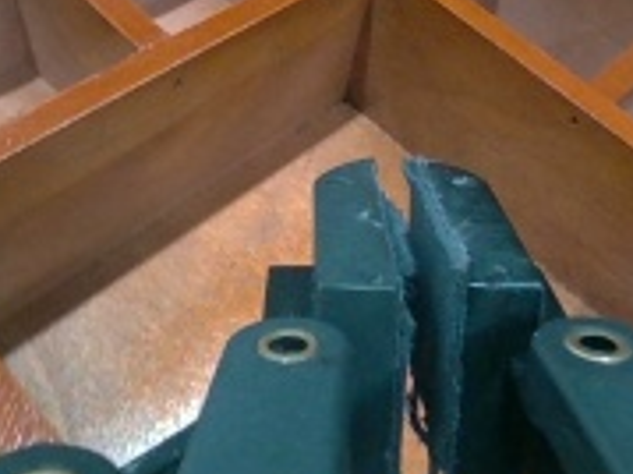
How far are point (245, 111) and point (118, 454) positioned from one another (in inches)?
3.25

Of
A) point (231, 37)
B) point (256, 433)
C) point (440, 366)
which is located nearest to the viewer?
point (256, 433)

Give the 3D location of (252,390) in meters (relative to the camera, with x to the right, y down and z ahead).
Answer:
(-0.006, 0.013, 0.067)

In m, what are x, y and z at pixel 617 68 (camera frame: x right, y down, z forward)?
(0.068, -0.038, 0.172)

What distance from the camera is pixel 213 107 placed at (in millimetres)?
173

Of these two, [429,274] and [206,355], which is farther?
[206,355]

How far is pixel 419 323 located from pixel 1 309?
0.11 metres

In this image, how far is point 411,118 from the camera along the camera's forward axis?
205 millimetres

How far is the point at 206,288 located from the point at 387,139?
68 mm

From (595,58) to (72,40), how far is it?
0.15m

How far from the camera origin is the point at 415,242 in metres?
0.10

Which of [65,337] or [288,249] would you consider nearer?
[65,337]

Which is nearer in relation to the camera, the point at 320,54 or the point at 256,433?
the point at 256,433

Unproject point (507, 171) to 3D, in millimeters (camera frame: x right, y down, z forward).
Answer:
(47, -16, 190)

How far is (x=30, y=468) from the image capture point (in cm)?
6.1

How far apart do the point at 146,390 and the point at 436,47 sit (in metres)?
0.10

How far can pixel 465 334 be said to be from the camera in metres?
0.08

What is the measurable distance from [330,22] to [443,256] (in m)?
0.11

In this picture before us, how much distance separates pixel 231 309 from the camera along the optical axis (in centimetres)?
18.0

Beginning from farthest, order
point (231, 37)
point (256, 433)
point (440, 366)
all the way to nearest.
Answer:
point (231, 37) → point (440, 366) → point (256, 433)

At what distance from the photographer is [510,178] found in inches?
7.50

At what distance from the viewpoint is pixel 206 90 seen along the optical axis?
16.6cm

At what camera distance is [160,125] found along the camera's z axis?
0.533 feet
